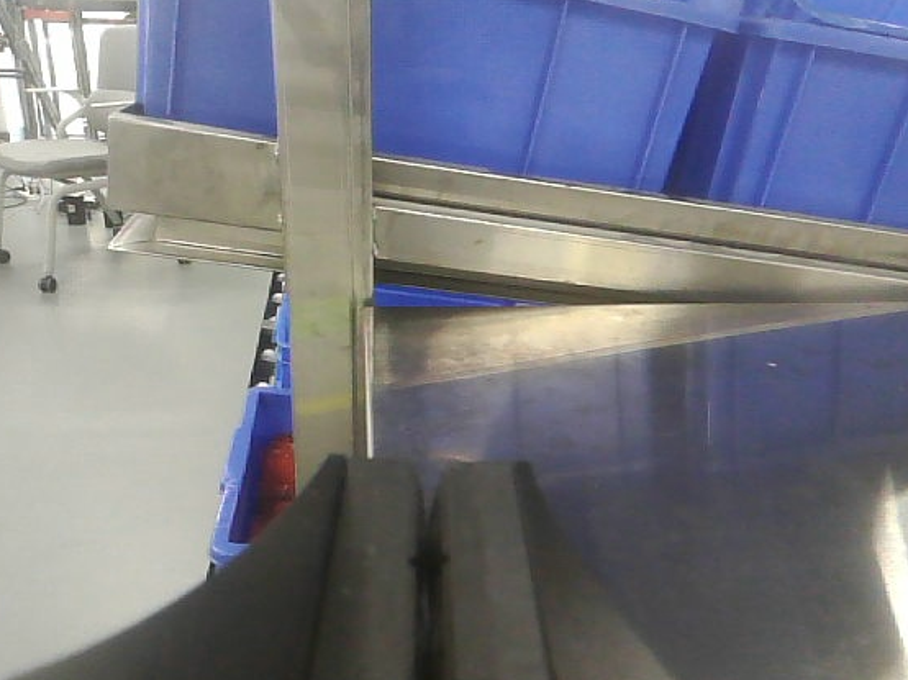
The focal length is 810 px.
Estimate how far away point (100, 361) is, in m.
2.283
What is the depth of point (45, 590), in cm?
144.3
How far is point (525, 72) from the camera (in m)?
0.650
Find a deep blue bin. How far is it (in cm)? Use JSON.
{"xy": [815, 120], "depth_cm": 66.8}
